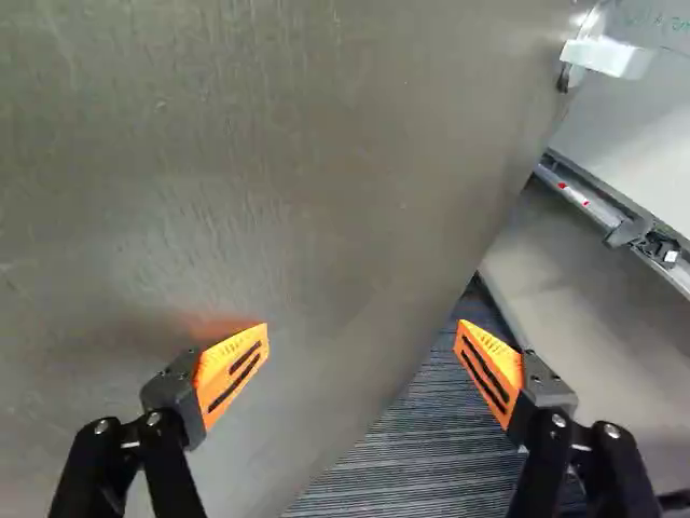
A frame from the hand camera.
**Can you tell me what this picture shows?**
A two-fingered gripper with orange fingertips is held over a large, smooth grey-brown surface, with dark striped flooring and pale panels with a metal rail to the right.

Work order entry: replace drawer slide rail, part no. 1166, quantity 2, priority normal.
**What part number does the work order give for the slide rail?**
The part number given is 1166.

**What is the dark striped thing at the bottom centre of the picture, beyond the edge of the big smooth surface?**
Carpeted floor

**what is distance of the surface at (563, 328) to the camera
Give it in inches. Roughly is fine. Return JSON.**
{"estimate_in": 39}

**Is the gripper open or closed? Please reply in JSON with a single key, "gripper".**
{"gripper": "open"}

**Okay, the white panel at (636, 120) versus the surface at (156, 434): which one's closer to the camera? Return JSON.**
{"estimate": "surface at (156, 434)"}

